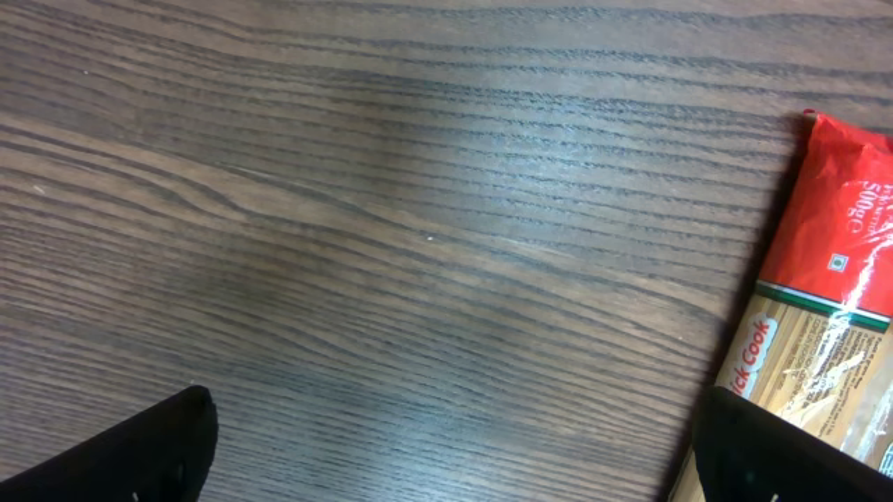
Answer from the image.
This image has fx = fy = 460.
[INFO] the packet distance from fingertips: 0.139m
